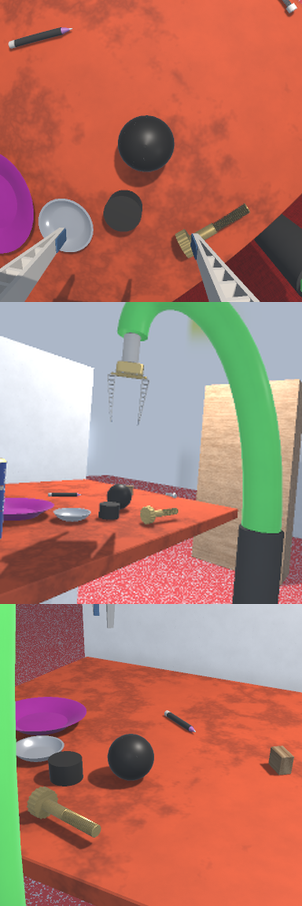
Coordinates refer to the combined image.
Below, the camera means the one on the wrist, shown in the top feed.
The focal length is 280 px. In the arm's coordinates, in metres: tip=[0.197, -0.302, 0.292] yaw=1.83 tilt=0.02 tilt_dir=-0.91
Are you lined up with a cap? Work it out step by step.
Cap: at (123, 210)
Spot straight below the gripper: (144, 167)
Gap right in the image ~ -0.024 m
Gap up in the image ~ -0.050 m
Image right, in the arm's axes = (cos(yaw), sin(yaw)) = (cos(1.83), sin(1.83)) = (-0.256, 0.967)
Image up, in the arm's axes = (-sin(yaw), cos(yaw)) = (-0.967, -0.256)
Move = gap right * image right + gap up * image up = -0.024 * (-0.256, 0.967) + (-0.050) * (-0.967, -0.256) = (0.054, -0.010) m
New position = tip + move = (0.197, -0.302) + (0.054, -0.010) = (0.251, -0.312) m
Distance to move = sqrt(0.054**2 + (-0.010)**2) = 0.055 m
Lined up (within 0.02 m)? 0.055 >= 0.02, so no
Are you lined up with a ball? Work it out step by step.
Ball: at (146, 143)
Spot straight below the gripper: (144, 167)
Gap right in the image ~ 0.004 m
Gap up in the image ~ 0.037 m
Image right, in the arm's axes = (cos(yaw), sin(yaw)) = (cos(1.83), sin(1.83)) = (-0.256, 0.967)
Image up, in the arm's axes = (-sin(yaw), cos(yaw)) = (-0.967, -0.256)
Move = gap right * image right + gap up * image up = 0.004 * (-0.256, 0.967) + 0.037 * (-0.967, -0.256) = (-0.037, -0.006) m
New position = tip + move = (0.197, -0.302) + (-0.037, -0.006) = (0.160, -0.308) m
Distance to move = sqrt((-0.037)**2 + (-0.006)**2) = 0.037 m
Lined up (within 0.02 m)? 0.037 >= 0.02, so no
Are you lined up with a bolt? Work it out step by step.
Bolt: at (210, 229)
Spot straight below the gripper: (144, 167)
Gap right in the image ~ 0.088 m
Gap up in the image ~ -0.075 m
Image right, in the arm's axes = (cos(yaw), sin(yaw)) = (cos(1.83), sin(1.83)) = (-0.256, 0.967)
Image up, in the arm's axes = (-sin(yaw), cos(yaw)) = (-0.967, -0.256)
Move = gap right * image right + gap up * image up = 0.088 * (-0.256, 0.967) + (-0.075) * (-0.967, -0.256) = (0.050, 0.104) m
New position = tip + move = (0.197, -0.302) + (0.050, 0.104) = (0.247, -0.198) m
Distance to move = sqrt(0.050**2 + 0.104**2) = 0.115 m
Lined up (within 0.02 m)? 0.115 >= 0.02, so no
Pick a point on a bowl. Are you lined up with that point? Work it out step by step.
Bowl: at (69, 220)
Spot straight below the gripper: (144, 167)
Gap right in the image ~ -0.103 m
Gap up in the image ~ -0.078 m
Image right, in the arm's axes = (cos(yaw), sin(yaw)) = (cos(1.83), sin(1.83)) = (-0.256, 0.967)
Image up, in the arm's axes = (-sin(yaw), cos(yaw)) = (-0.967, -0.256)
Move = gap right * image right + gap up * image up = -0.103 * (-0.256, 0.967) + (-0.078) * (-0.967, -0.256) = (0.102, -0.080) m
New position = tip + move = (0.197, -0.302) + (0.102, -0.080) = (0.299, -0.382) m
Distance to move = sqrt(0.102**2 + (-0.080)**2) = 0.130 m
Lined up (within 0.02 m)? 0.130 >= 0.02, so no
